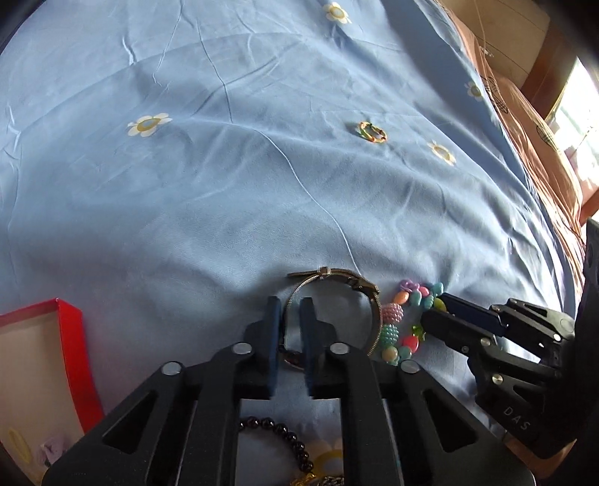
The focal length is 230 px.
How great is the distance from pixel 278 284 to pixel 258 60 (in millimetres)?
268

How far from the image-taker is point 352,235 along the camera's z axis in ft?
0.46

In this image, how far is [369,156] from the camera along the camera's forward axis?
0.570 feet

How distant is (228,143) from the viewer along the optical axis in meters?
0.16

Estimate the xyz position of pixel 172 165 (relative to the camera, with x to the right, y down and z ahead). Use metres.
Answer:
(-0.088, -0.061, 0.152)

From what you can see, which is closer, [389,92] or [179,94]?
[179,94]

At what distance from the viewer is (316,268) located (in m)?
0.13

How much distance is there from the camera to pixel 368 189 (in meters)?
0.16

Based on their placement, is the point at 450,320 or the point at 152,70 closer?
the point at 450,320

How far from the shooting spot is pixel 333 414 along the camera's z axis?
0.330ft

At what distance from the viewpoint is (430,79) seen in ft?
0.99

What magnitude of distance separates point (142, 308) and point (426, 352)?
17.7 centimetres

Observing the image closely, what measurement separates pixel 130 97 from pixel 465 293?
0.38 metres

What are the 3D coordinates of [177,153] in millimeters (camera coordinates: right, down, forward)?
(-88, -73, 157)

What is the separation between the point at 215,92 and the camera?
195 mm

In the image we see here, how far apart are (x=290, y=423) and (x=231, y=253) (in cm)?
10.1

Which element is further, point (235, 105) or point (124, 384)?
point (235, 105)
